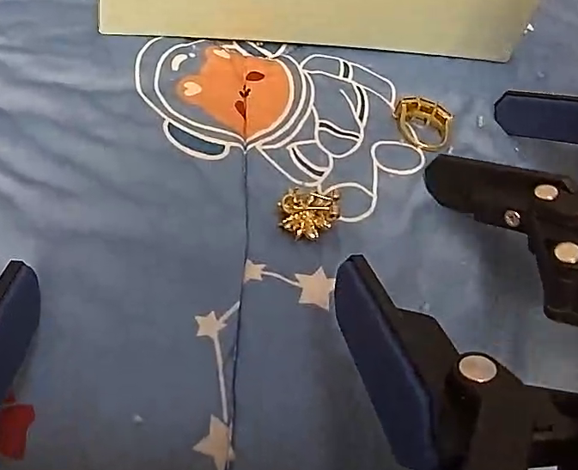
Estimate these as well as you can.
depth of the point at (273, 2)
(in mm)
189
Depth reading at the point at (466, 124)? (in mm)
207
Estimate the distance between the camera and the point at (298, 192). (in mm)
166
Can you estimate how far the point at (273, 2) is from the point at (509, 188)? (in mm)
113
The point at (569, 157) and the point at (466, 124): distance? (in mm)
54
